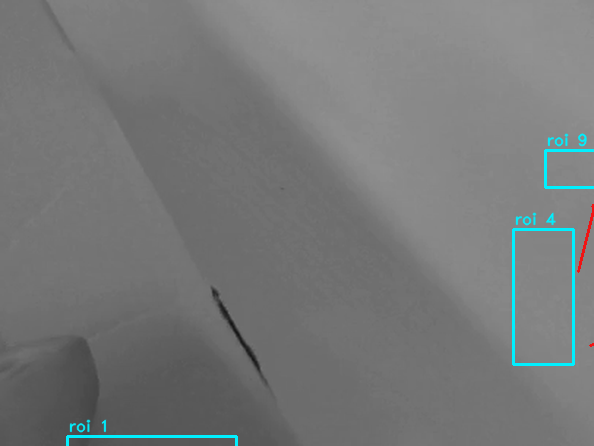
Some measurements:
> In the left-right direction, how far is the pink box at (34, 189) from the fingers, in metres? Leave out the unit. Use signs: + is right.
-0.076
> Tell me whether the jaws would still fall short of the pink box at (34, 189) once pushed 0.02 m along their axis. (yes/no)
Yes.
